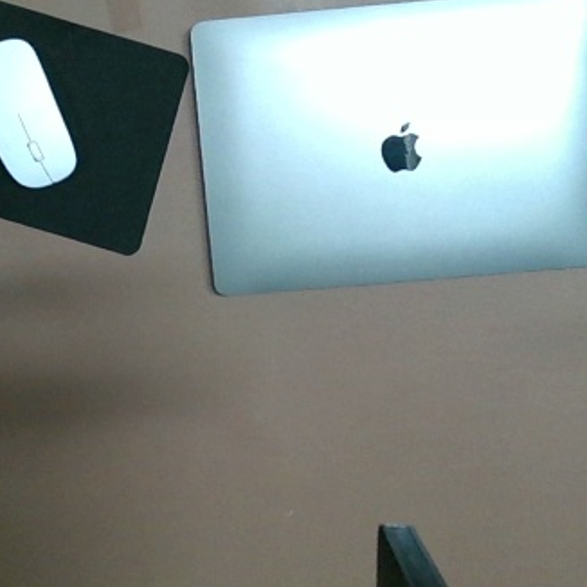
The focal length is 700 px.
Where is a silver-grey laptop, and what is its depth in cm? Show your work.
Position in the image: (388, 144)
Opposite edges: (393, 6), (416, 277)
Size in the image = √((416 - 393)² + (277 - 6)²) = 272 px
True size ≈ 20.7 cm
Depth = focal length · true size / size in the image = 700 · 20.7 / 272 = 53.3 cm
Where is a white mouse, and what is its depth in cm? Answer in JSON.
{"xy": [17, 101], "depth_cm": 52.0}
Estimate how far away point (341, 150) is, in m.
0.537
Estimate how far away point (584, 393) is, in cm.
57.7
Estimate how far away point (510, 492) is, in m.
0.596
